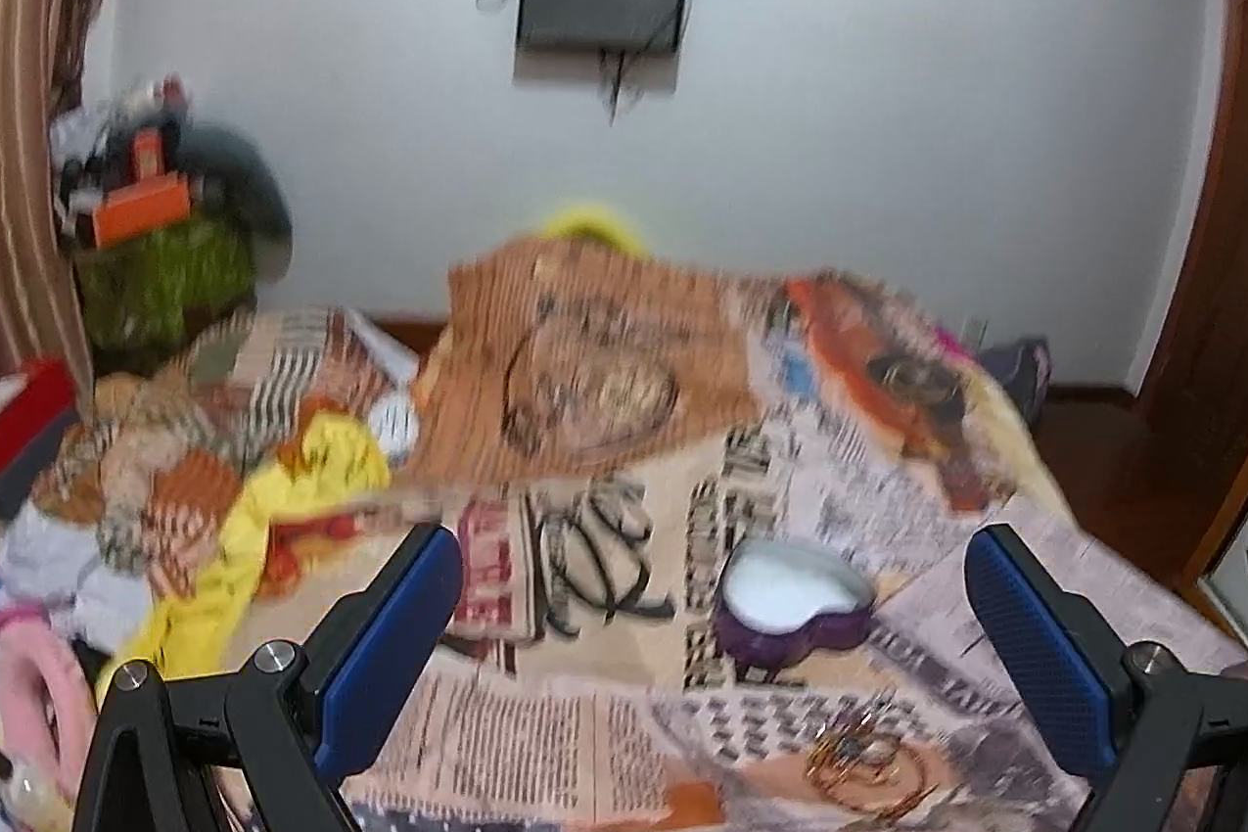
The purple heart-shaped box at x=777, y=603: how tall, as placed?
3.2 centimeters
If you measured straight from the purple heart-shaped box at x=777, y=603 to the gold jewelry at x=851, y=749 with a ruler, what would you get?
10.8 centimeters
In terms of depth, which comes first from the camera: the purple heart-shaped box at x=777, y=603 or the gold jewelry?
the gold jewelry
